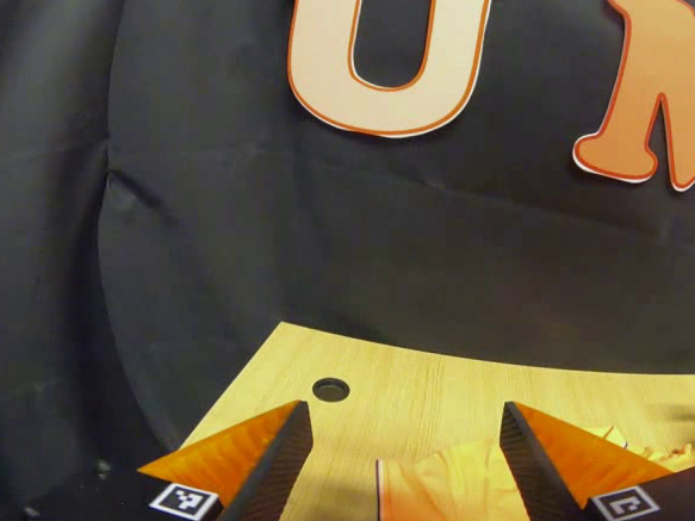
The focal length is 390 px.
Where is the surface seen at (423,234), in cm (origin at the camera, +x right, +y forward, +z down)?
(11.0, 54.1, -4.3)

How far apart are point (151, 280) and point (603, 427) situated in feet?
2.58

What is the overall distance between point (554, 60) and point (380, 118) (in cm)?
24.8

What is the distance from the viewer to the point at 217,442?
0.12 metres

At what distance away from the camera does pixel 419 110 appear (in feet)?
1.49

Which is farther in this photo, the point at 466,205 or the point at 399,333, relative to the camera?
the point at 399,333

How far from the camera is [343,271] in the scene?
0.61 meters

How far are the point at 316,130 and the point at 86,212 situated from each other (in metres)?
0.40

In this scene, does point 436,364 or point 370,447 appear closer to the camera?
point 370,447

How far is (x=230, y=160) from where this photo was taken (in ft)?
1.85

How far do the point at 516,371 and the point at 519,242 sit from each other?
0.904ft

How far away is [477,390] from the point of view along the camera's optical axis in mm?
557

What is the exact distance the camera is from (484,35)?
0.38 meters

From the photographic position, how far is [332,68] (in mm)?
464

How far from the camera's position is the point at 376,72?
44.8 cm

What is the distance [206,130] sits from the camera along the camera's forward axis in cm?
53.5

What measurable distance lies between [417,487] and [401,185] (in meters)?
0.46

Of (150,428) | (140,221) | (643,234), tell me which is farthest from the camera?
(150,428)

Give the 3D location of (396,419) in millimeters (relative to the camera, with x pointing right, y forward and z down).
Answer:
(62, 502, 259)

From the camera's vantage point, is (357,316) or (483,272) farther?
(357,316)

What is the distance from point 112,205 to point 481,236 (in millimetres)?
588

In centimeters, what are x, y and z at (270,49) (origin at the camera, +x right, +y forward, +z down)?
(-13.0, 48.3, -35.3)

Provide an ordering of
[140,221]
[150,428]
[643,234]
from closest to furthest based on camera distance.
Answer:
1. [643,234]
2. [140,221]
3. [150,428]
